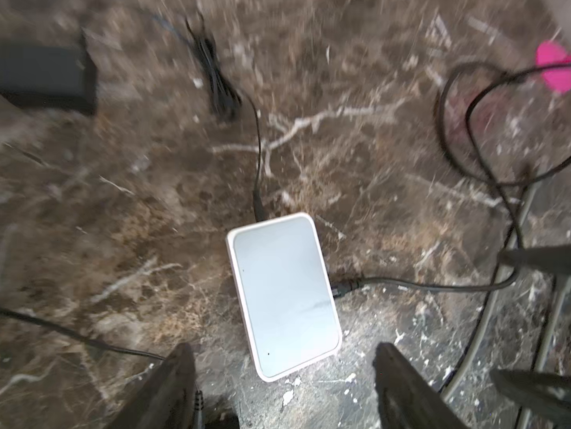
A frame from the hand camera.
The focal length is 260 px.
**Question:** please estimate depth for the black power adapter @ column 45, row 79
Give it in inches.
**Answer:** 6.8

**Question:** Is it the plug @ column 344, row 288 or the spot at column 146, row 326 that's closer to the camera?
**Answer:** spot at column 146, row 326

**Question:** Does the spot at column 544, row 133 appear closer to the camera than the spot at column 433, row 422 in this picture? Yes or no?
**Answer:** No.

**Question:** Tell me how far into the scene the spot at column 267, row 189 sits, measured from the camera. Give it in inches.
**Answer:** 9.1

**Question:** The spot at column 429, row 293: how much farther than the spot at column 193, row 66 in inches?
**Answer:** 1.4

